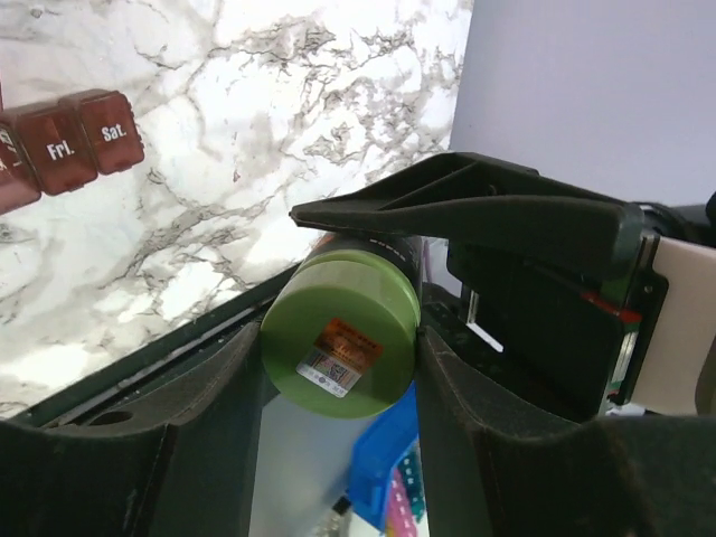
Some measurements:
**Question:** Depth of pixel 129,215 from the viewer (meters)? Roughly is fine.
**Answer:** 0.28

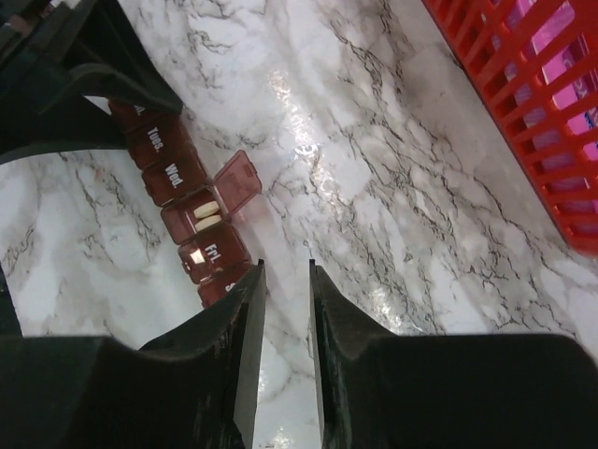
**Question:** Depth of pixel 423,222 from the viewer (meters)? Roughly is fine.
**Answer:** 0.25

